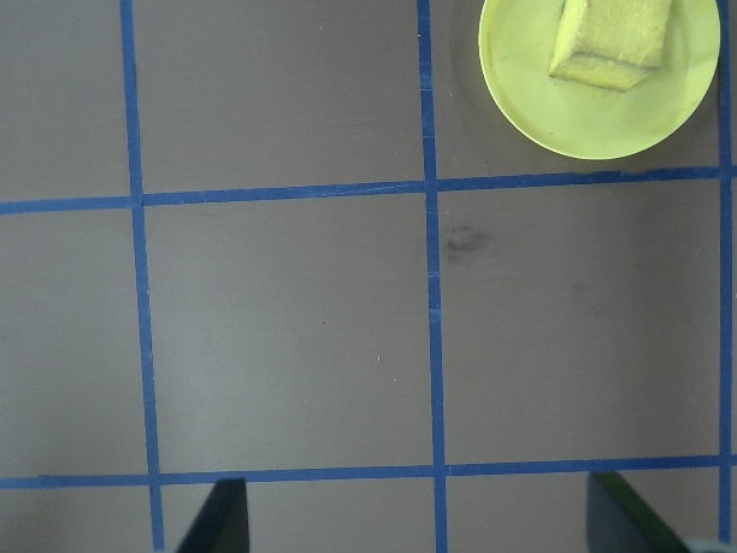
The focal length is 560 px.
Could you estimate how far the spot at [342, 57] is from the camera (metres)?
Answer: Approx. 0.447 m.
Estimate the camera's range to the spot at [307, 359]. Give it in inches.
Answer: Approx. 18.3 in.
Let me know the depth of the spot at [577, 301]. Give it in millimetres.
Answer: Approx. 453 mm.
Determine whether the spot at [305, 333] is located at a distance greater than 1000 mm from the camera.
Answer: No.
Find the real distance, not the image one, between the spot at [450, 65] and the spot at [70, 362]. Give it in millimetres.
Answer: Approx. 400 mm.
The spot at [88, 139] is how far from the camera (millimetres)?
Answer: Approx. 459 mm.
